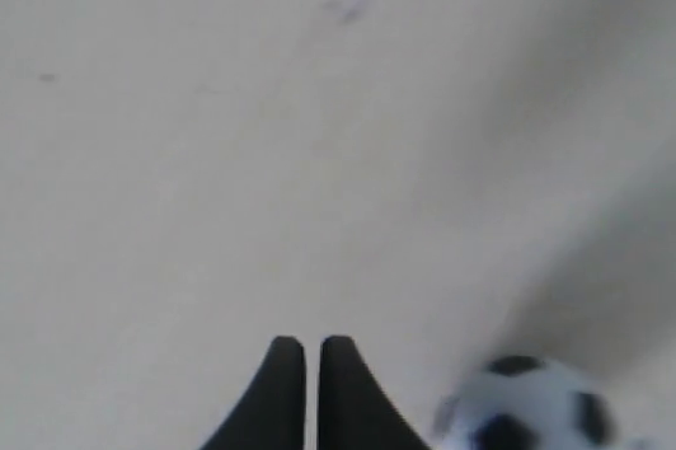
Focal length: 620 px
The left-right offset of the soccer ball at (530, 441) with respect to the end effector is 1.5 in to the right.
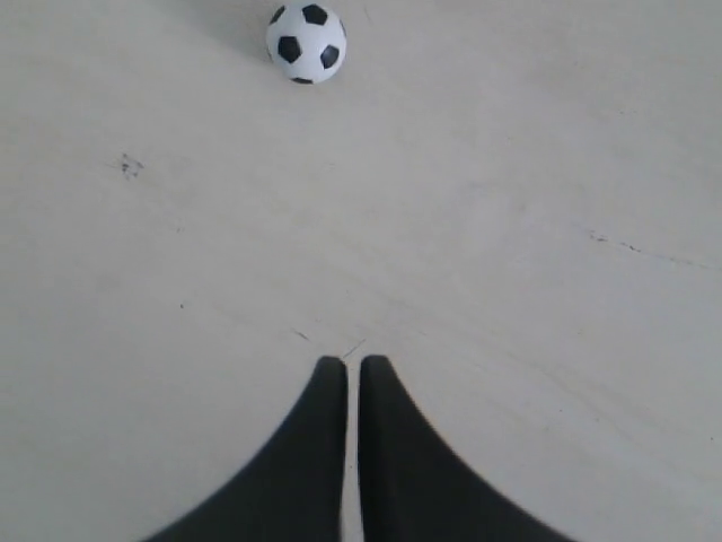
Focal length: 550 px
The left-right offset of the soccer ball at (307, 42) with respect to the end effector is 0.8 in to the left.
